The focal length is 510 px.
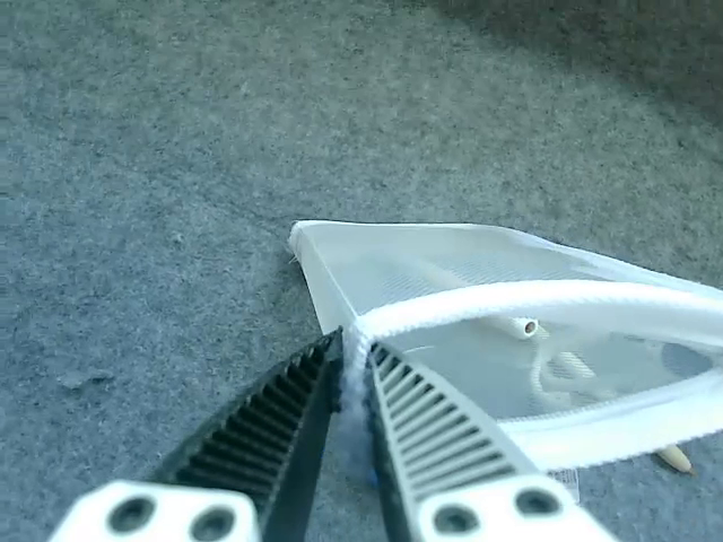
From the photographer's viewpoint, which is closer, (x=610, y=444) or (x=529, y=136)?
(x=610, y=444)

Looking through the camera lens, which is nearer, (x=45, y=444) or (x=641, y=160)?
(x=45, y=444)

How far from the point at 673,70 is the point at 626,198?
109 millimetres

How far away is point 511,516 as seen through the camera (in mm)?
71

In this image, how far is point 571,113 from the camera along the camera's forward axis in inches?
13.92

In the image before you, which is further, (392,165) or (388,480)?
(392,165)

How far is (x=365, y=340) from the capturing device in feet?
0.416

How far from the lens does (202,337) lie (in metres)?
0.309

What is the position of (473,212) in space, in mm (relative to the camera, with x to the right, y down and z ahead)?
(73, -38, 334)

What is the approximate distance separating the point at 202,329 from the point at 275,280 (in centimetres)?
5.2

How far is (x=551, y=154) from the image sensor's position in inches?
13.62

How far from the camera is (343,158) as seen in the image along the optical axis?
34.0 cm

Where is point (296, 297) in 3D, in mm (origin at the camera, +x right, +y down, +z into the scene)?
(-41, 16, 317)

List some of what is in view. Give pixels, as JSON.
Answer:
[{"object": "pouch", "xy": [463, 265]}]

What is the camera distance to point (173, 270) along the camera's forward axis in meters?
0.319

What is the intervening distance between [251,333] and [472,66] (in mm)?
238

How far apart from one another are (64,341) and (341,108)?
228 mm

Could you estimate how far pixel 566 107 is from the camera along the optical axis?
13.96 inches
